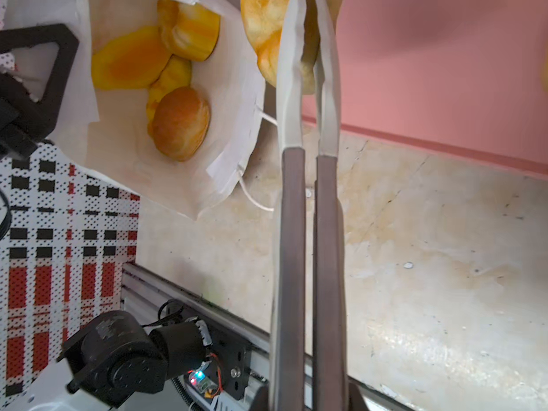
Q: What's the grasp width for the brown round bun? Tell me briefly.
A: I'd say 2.8 inches.
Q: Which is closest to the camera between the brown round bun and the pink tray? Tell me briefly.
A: Closer: the pink tray
